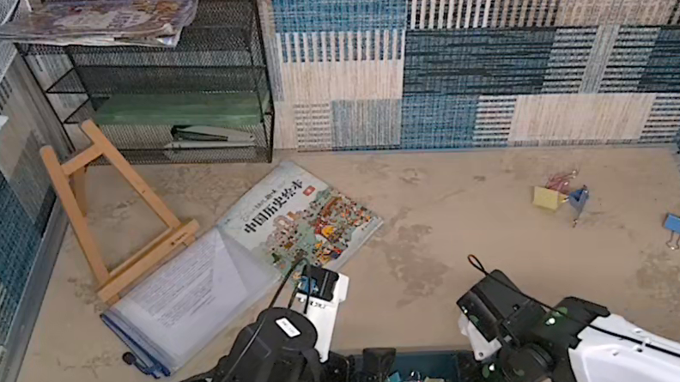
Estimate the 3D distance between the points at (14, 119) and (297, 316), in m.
0.76
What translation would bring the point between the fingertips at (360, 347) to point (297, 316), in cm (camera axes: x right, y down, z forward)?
-5.7, -6.2, -16.8
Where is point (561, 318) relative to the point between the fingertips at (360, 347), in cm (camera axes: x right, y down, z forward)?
19.7, -5.3, -11.9
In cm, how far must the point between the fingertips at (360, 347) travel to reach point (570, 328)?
24.7
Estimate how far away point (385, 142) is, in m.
1.26
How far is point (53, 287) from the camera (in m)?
1.04
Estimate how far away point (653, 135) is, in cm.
124.9
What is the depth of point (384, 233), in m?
1.11
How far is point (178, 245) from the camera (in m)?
1.05
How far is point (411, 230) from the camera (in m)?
1.12
